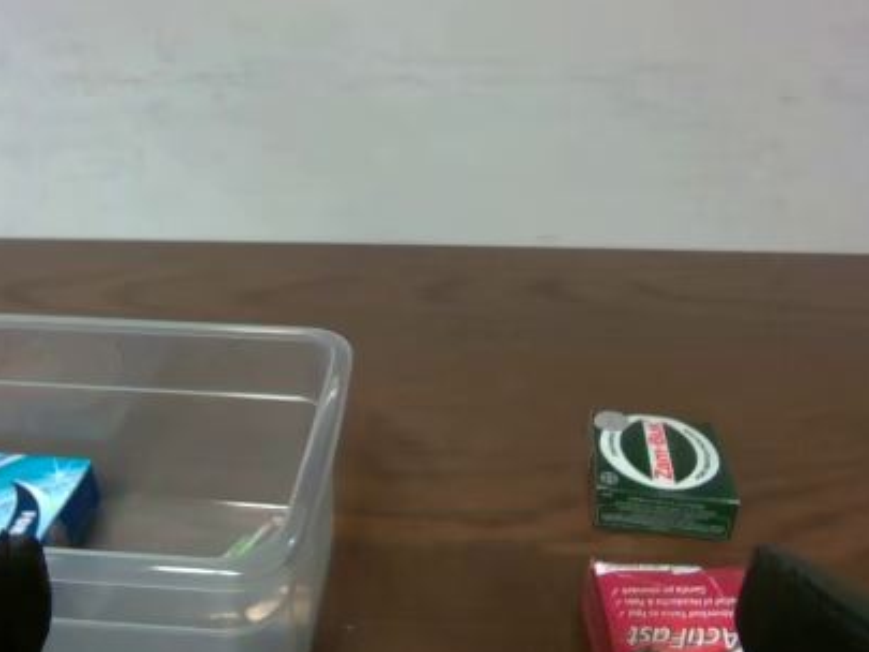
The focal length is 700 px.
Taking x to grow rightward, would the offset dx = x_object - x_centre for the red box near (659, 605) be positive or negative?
Positive.
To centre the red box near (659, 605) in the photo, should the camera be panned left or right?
Right.
